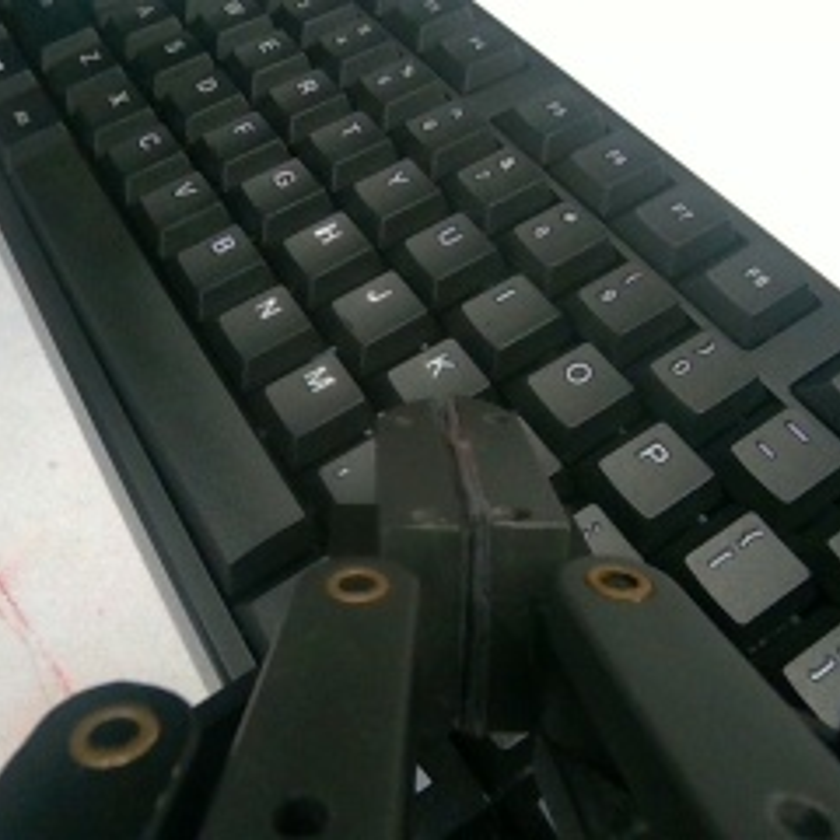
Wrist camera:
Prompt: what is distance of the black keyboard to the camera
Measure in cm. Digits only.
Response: 15.0

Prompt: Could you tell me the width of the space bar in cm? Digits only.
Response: 1.6

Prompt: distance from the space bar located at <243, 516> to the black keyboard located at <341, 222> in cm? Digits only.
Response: 6.3

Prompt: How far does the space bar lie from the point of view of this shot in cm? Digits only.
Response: 12.2

